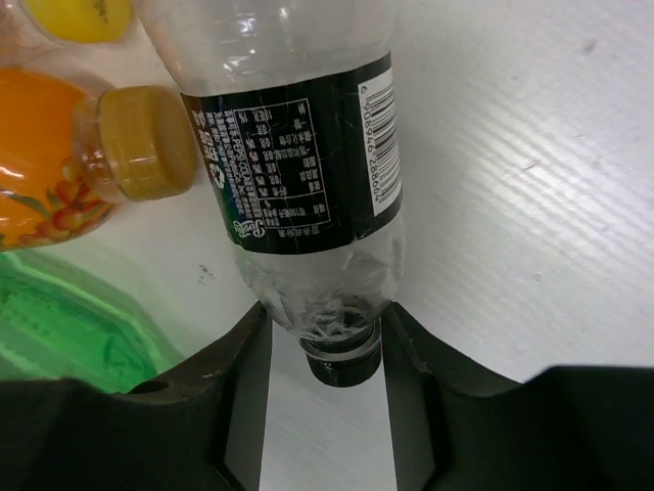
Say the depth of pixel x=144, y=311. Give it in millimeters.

Around 196 mm

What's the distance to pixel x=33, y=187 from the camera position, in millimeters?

Around 126 mm

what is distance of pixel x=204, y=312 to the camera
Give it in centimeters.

Around 18.8 cm

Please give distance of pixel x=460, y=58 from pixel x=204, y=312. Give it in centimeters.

Around 14.9 cm

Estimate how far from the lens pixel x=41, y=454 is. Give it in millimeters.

Around 36 mm

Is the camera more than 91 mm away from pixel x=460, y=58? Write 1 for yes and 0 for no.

1

